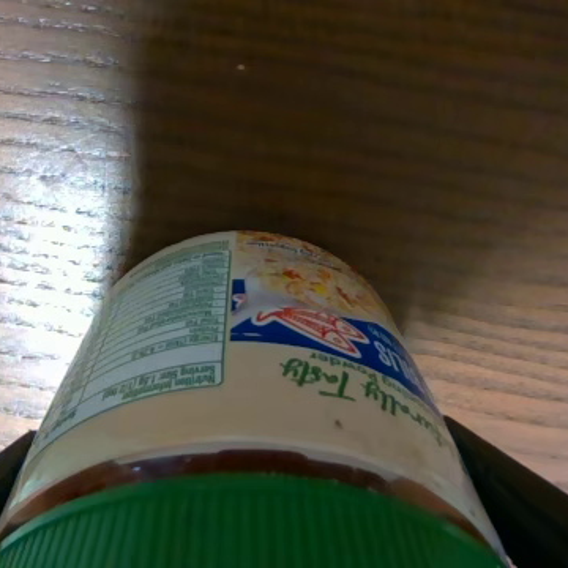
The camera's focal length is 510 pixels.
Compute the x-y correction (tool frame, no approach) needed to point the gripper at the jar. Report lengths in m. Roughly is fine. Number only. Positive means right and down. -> +0.00, -0.03
